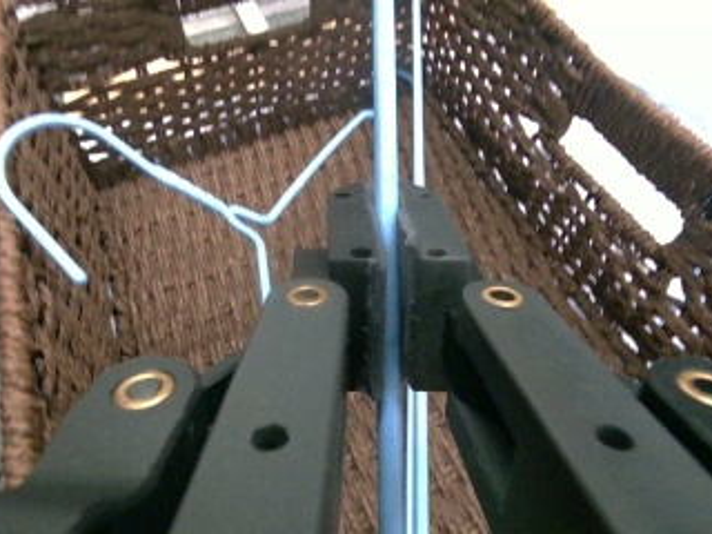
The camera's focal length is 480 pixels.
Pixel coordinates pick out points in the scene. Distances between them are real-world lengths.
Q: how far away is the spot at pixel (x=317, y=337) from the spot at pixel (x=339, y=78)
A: around 12.5 inches
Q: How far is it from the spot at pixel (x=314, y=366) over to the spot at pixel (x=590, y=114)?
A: around 9.0 inches
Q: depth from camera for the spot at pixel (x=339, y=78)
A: around 13.9 inches
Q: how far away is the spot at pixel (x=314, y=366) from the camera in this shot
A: around 2.5 inches
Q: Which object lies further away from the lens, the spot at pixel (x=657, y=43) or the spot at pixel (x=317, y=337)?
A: the spot at pixel (x=657, y=43)
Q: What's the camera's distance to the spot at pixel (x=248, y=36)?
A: around 11.6 inches
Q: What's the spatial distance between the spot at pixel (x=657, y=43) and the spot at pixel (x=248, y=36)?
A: around 14.4 inches
